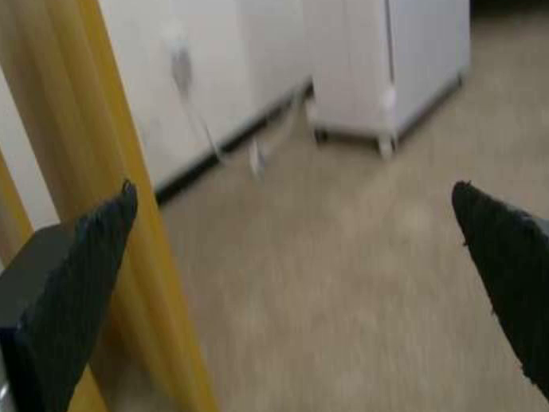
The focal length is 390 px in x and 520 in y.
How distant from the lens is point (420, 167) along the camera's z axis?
1133 millimetres

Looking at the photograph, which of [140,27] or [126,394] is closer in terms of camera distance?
[126,394]

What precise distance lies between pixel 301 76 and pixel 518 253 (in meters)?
1.634

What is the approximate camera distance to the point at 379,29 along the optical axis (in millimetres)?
1028

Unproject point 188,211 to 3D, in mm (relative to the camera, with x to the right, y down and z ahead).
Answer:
(-270, 13, 1210)

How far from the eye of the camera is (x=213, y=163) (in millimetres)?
1407

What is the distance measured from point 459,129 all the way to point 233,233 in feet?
2.541

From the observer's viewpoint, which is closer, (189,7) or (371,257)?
(371,257)

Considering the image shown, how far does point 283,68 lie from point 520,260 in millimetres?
1554

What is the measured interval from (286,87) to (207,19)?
0.425m

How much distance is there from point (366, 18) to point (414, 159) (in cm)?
35.5

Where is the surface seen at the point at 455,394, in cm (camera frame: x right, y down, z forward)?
(27.8, 21.7, 60.3)

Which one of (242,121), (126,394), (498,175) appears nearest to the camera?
(126,394)

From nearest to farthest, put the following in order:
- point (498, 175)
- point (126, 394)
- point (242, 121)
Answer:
point (126, 394) < point (498, 175) < point (242, 121)

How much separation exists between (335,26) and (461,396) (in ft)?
2.547

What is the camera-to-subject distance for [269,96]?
1546 mm

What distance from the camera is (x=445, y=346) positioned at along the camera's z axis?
671 mm

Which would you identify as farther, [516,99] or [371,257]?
[516,99]

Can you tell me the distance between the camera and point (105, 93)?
1.474 feet

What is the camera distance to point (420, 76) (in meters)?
1.216

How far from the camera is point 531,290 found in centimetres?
9.3

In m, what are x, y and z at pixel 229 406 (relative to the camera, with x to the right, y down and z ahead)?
(-0.078, 0.258, 0.666)

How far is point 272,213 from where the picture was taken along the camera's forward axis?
1107 millimetres
